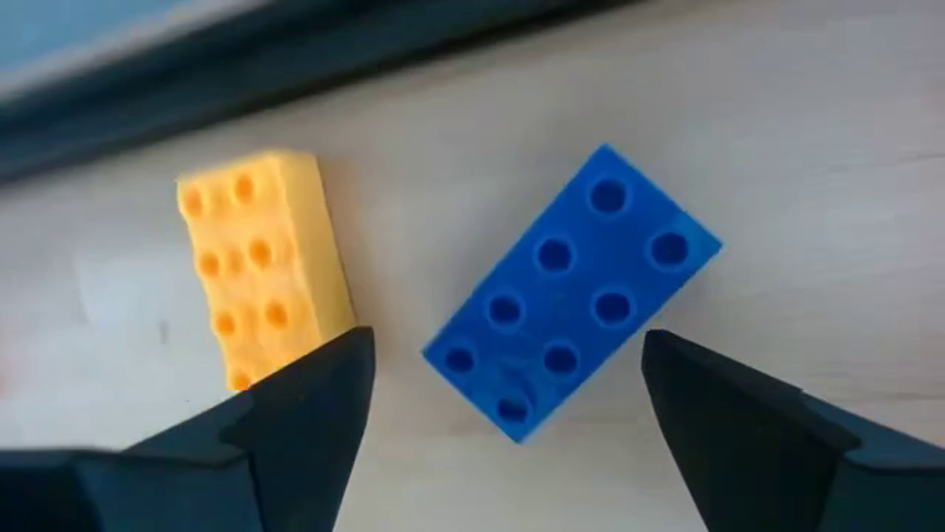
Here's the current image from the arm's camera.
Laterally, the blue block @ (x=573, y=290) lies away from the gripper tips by 1.1 cm to the right.
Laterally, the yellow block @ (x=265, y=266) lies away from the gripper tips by 6.5 cm to the left.
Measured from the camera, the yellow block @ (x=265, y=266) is 12.6 cm away.
